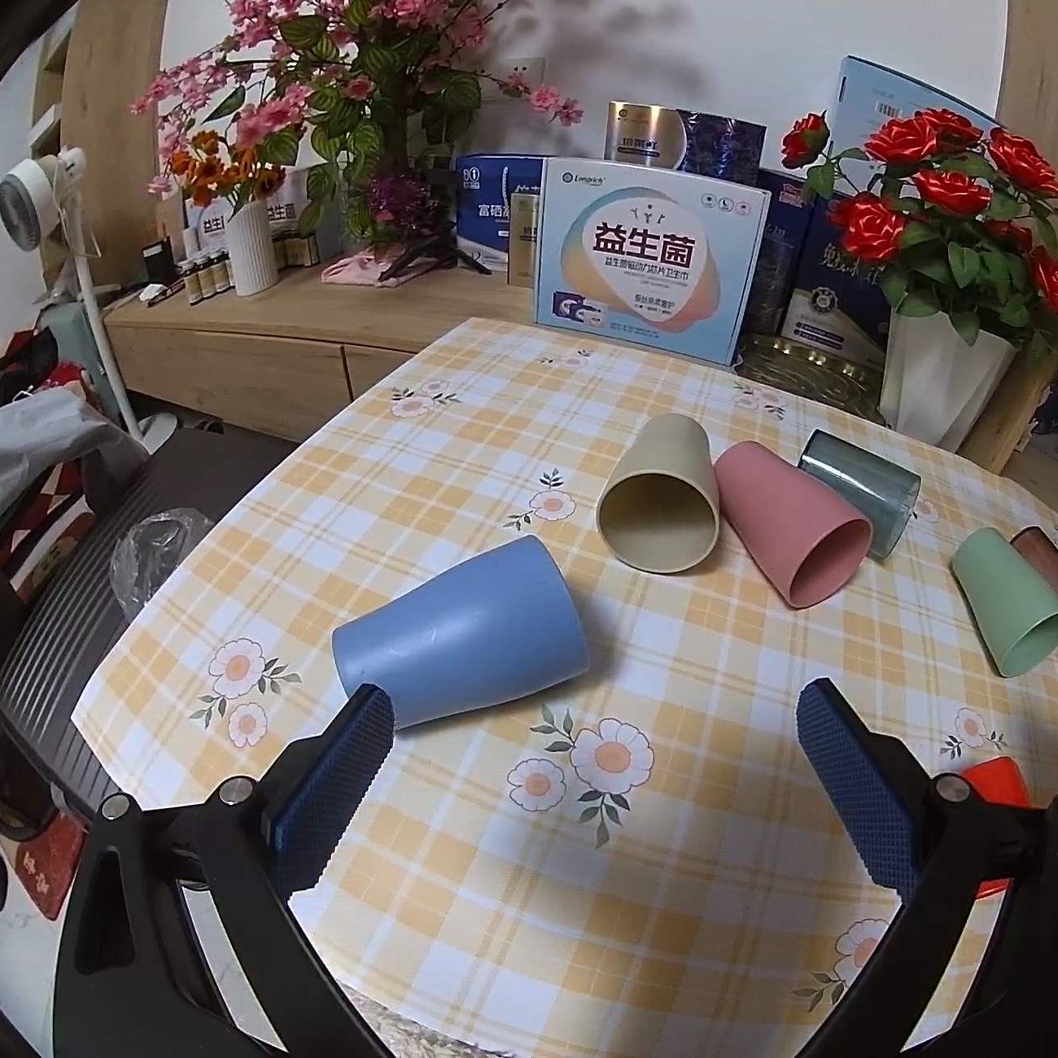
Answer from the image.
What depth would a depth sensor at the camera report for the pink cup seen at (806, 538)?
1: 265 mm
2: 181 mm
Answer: 1: 265 mm
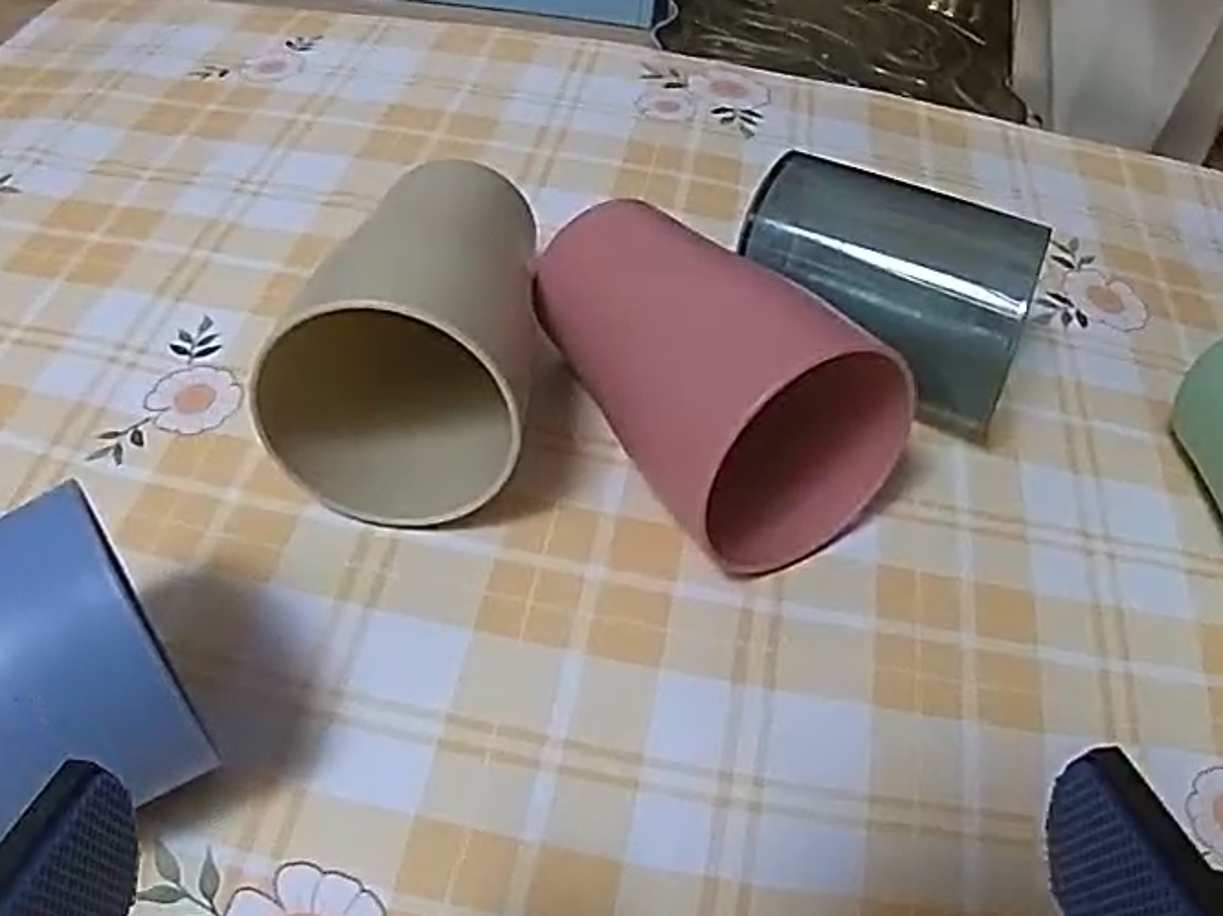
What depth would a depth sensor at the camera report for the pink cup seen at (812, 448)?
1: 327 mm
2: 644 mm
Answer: 1: 327 mm
